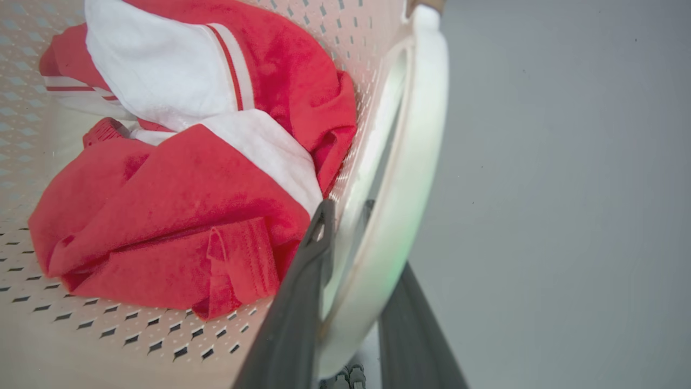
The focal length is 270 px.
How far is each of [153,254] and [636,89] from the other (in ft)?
2.35

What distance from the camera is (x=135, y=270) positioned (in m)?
0.14

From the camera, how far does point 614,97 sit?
1.422ft

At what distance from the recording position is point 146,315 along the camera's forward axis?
14.3 centimetres

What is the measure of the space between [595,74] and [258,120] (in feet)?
1.90

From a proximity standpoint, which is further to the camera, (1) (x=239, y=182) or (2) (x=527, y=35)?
(2) (x=527, y=35)

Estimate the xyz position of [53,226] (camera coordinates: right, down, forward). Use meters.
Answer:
(-0.172, 0.021, 0.147)

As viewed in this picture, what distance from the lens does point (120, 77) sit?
18.4 centimetres

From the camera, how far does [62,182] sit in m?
0.15

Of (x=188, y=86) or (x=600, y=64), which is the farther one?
(x=600, y=64)

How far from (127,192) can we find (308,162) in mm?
103

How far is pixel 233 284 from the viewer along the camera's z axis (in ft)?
0.48

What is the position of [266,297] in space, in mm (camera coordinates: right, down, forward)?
(-45, 62, 153)

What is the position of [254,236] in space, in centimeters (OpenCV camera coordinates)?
(-5.1, 2.6, 14.9)

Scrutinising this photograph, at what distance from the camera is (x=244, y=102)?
183mm

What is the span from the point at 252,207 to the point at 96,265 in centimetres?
8.8

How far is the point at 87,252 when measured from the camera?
5.20 inches

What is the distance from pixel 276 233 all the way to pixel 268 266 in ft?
0.06

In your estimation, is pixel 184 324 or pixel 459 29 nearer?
pixel 184 324

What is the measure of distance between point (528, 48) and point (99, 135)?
0.58m

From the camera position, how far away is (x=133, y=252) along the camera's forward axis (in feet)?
0.45
